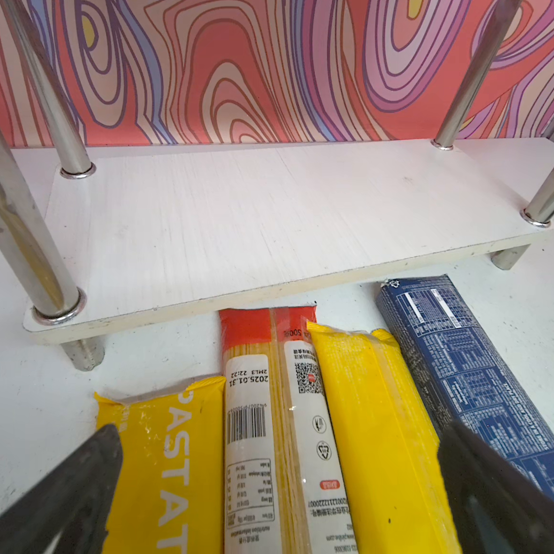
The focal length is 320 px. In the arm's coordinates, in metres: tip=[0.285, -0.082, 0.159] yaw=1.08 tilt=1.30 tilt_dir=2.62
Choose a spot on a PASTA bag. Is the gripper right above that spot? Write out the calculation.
PASTA bag: at (164, 452)
Spot straight below the gripper: (247, 534)
Gap right in the image ≈ -0.052 m
Gap up in the image ≈ 0.037 m
Image right, in the arm's axes = (cos(yaw), sin(yaw)) = (cos(1.08), sin(1.08)) = (0.471, 0.882)
Image up, in the arm's axes = (-sin(yaw), cos(yaw)) = (-0.882, 0.471)
Move = gap right · image right + gap up · image up = -0.052 · (0.471, 0.882) + 0.037 · (-0.882, 0.471) = (-0.057, -0.028) m
Goal = tip + move = (0.285, -0.082) + (-0.057, -0.028) = (0.228, -0.110) m
Distance to move = √((-0.057)² + (-0.028)²) = 0.064 m
Lined up (within 0.02 m)? 0.064 ≥ 0.02, so no
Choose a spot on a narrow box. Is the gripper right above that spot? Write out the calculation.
Narrow box: at (472, 377)
Spot straight below the gripper: (247, 534)
Gap right in the image ≈ 0.166 m
Gap up in the image ≈ 0.089 m
Image right, in the arm's axes = (cos(yaw), sin(yaw)) = (cos(1.08), sin(1.08)) = (0.471, 0.882)
Image up, in the arm's axes = (-sin(yaw), cos(yaw)) = (-0.882, 0.471)
Move = gap right · image right + gap up · image up = 0.166 · (0.471, 0.882) + 0.089 · (-0.882, 0.471) = (0.000, 0.188) m
Goal = tip + move = (0.285, -0.082) + (0.000, 0.188) = (0.285, 0.106) m
Distance to move = √(0.000² + 0.188²) = 0.188 m
Lined up (within 0.02 m)? 0.188 ≥ 0.02, so no
